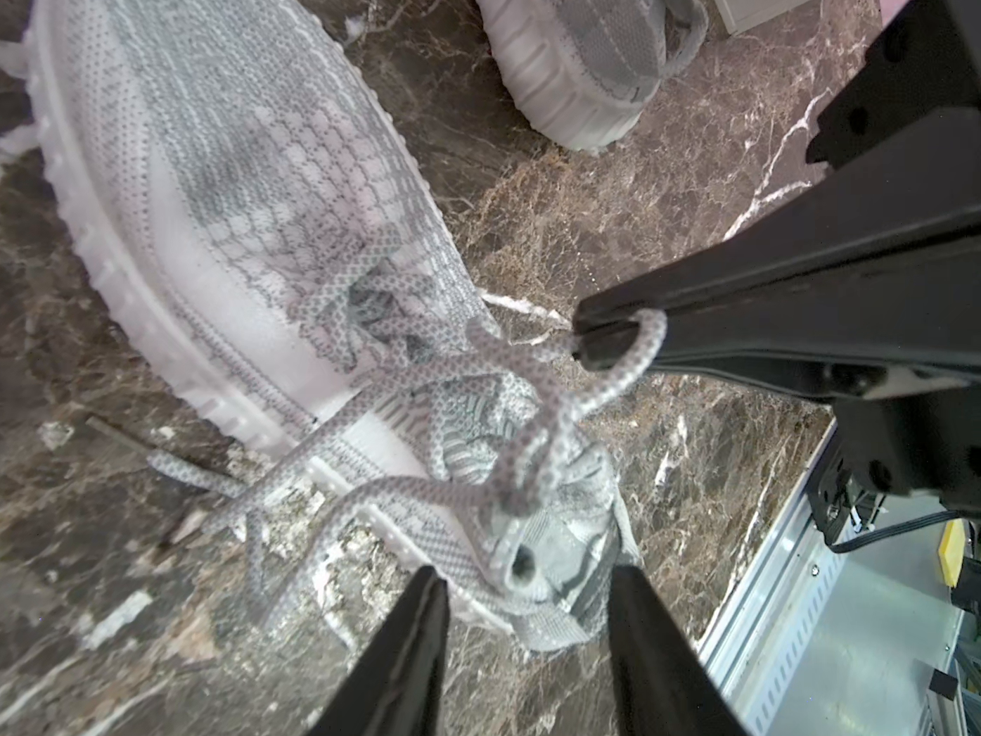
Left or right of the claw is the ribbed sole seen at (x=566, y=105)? right
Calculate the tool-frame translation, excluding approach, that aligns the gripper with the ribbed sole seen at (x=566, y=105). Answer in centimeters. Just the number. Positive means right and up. (1.5, 7.5)
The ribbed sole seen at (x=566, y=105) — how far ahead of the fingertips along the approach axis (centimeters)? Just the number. 14.7
